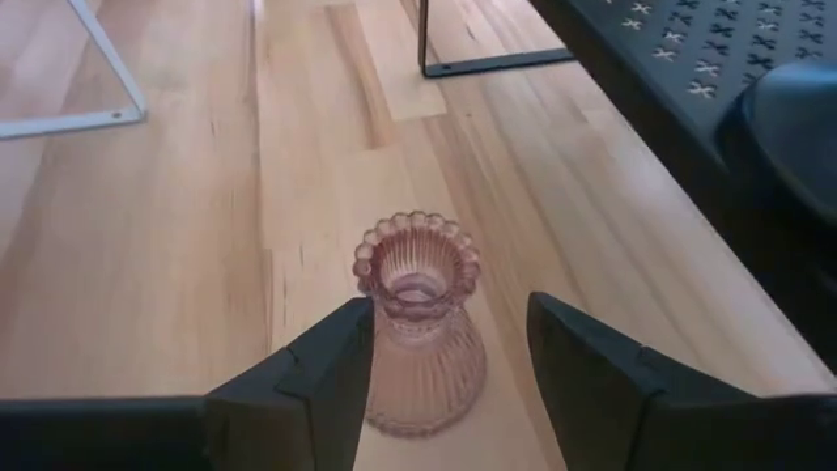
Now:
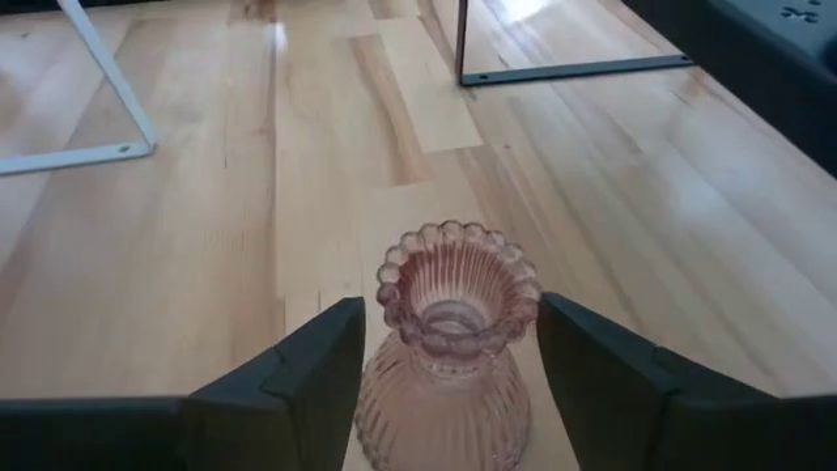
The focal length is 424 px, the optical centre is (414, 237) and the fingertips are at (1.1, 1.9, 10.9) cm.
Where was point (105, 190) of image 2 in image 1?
[101, 154]
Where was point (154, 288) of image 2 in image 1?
[155, 243]
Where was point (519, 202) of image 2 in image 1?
[476, 166]
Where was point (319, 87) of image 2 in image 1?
[298, 56]
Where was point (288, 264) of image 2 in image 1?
[274, 222]
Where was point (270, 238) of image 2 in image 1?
[257, 198]
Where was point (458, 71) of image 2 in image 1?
[421, 63]
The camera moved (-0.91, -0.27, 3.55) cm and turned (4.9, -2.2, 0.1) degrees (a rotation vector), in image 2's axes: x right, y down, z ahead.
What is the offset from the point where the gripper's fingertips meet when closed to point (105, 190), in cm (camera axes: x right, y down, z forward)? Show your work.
Same point in image 1: (101, 154)
Lens distortion: small
With the camera's turn undone = (101, 154) rotated by (-4.9, 2.2, -0.1) degrees = (129, 193)
Parallax in x = 129 - 105 = 24 px
Pixels from centre = 129 - 414 = -285 px
Depth = (focal length * move right - pixels from centre * move ahead) / parallax = (424 * (-0.91) - (-285) * 3.55) / 24 = (-385.84 - (-1011.75)) / 24 = 625.91 / 24 = 26.1 cm
Right of the camera: about -19.3 cm
Down from the camera: about -2.9 cm
Offset = (right, down, depth) - fingertips = (-19.3, -2.9, 26.1) - (1.1, 1.9, 10.9) = (-20.4, -4.8, 15.2) cm
Would the fingertips close on that exact spot? no
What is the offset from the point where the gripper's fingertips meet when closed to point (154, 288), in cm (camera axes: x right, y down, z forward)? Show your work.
Same point in image 1: (155, 243)
Lens distortion: small, but the point shifts too little to triangulate reliably
Depth by eye: about 20.6 cm
Right of the camera = (x - centre x) * depth / focal length = (154 - 414) * 20.6 / 424 = -12.6 cm
Down from the camera = (y - centre y) * depth / focal length = (288 - 237) * 20.6 / 424 = 2.5 cm
Offset = (right, down, depth) - fingertips = (-12.6, 2.5, 20.6) - (1.1, 1.9, 10.9) = (-13.7, 0.6, 9.7) cm
Would the fingertips close on that exact spot? no
